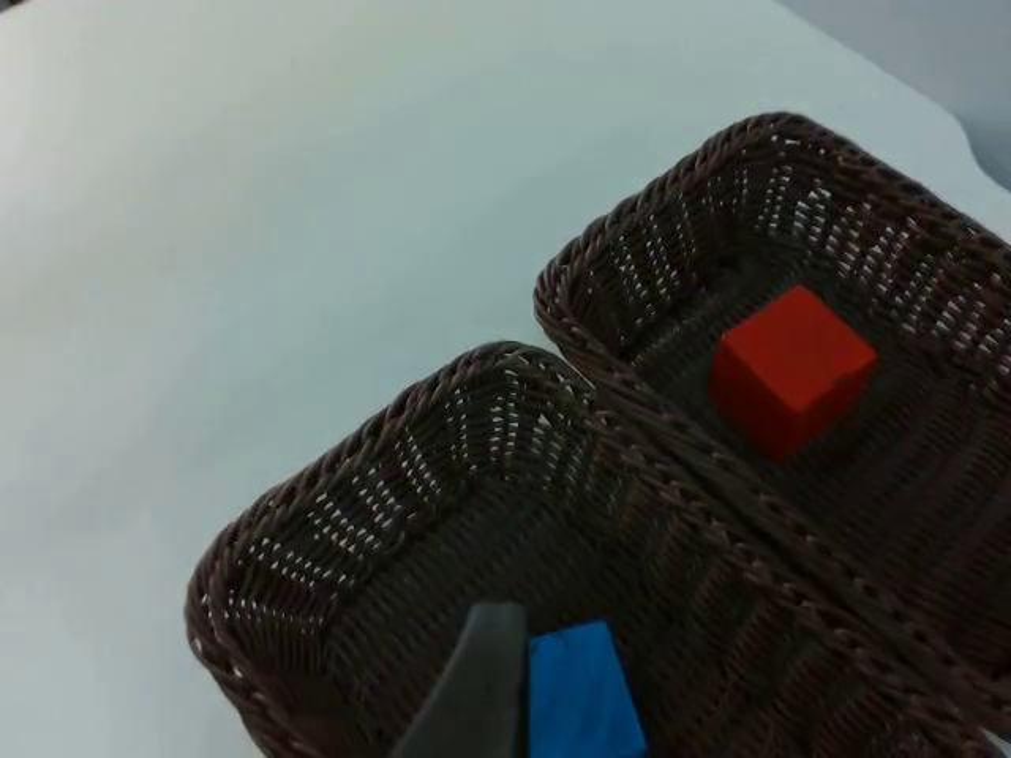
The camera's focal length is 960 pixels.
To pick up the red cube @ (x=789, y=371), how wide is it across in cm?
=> 6.7 cm, roughly.
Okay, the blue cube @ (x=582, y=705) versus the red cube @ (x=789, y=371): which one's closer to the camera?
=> The blue cube.
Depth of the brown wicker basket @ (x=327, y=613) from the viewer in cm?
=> It's about 42.3 cm away.
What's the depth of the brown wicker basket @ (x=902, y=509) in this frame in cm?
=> The brown wicker basket @ (x=902, y=509) sits about 44.3 cm away.
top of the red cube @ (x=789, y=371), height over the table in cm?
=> Its top is 7.0 cm up.
